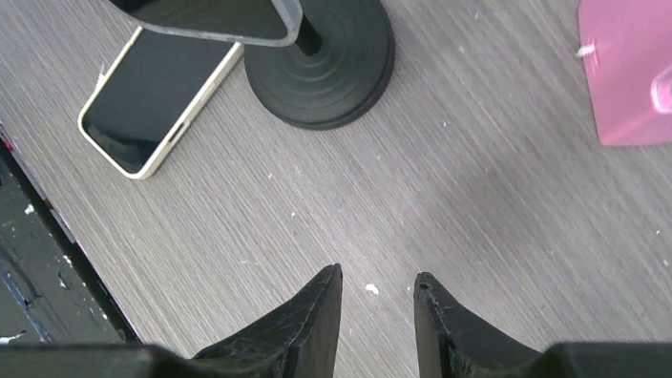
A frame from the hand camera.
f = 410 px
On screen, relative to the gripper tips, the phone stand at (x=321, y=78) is higher.
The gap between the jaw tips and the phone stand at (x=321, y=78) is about 19.8 cm.
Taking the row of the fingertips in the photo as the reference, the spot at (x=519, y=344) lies below it.
